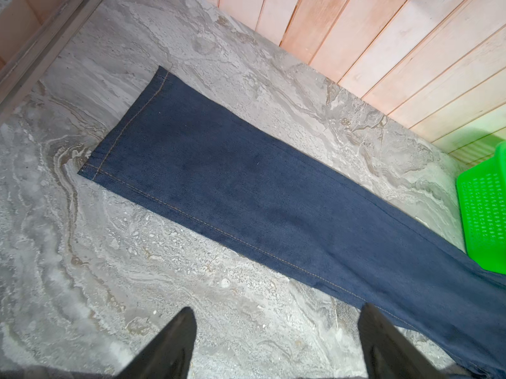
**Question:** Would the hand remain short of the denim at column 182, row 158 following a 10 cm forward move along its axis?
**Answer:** yes

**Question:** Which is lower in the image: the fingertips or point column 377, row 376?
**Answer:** In the image, point column 377, row 376 appears lower than the fingertips.

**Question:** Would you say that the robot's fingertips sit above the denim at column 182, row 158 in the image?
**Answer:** No.

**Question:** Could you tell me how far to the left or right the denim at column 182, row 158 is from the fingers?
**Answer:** Best guess: 11.7 cm left.

